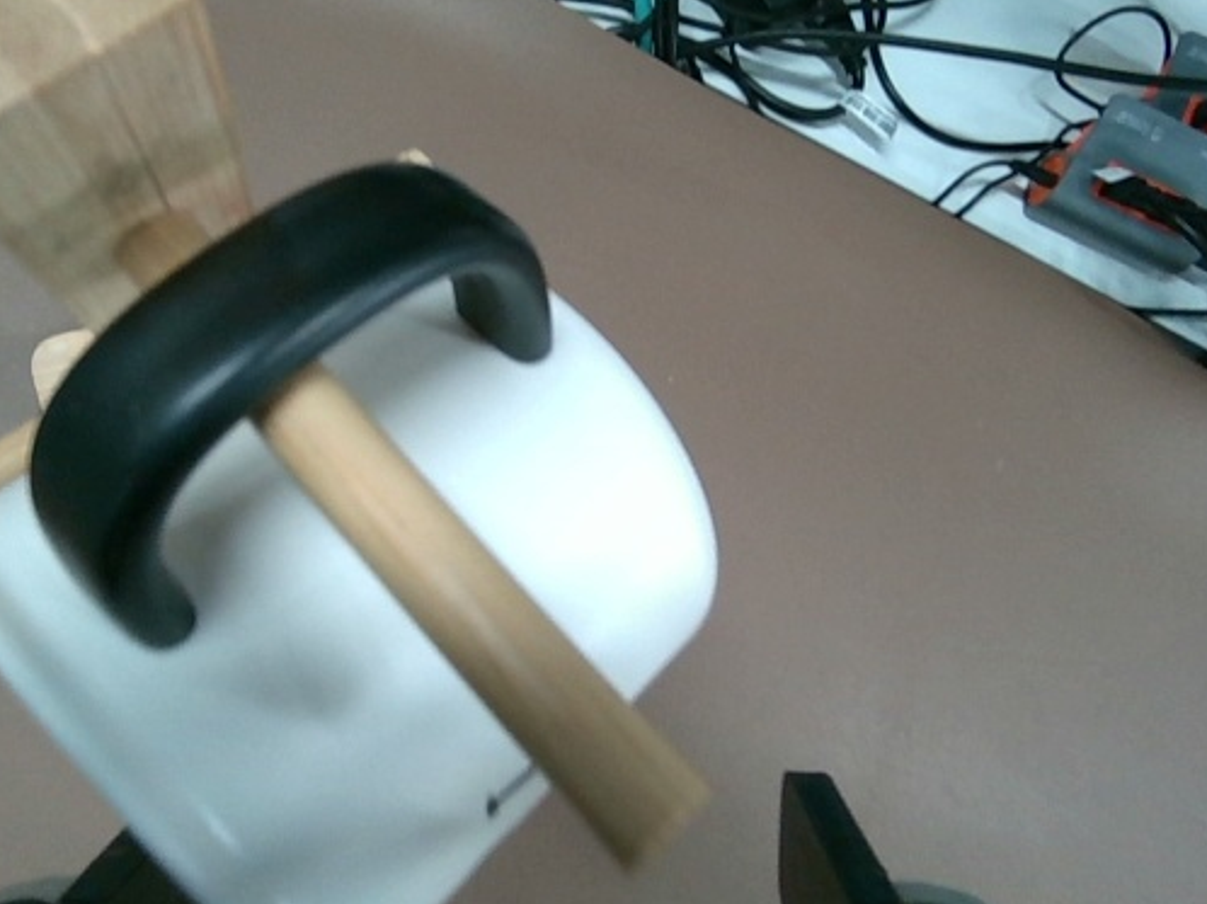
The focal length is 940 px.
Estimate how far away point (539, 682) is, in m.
0.08
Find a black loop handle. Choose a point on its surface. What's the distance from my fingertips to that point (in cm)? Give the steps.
Where the fingertips would meet: at (503, 823), depth ≈ 16.4 cm
Black loop handle: at (202, 350), depth ≈ 8.7 cm
Ahead = object depth - fingertip depth = 8.7 - 16.4 = -7.7 cm
Right of the fingertips ≈ -2.3 cm
Down from the fingertips ≈ -7.3 cm
Straight-line distance = √(ahead² + right² + down²) = √((-7.7)² + (-2.3)² + (-7.3)²) = 10.9 cm
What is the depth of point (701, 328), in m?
0.45
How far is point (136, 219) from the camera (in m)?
0.10
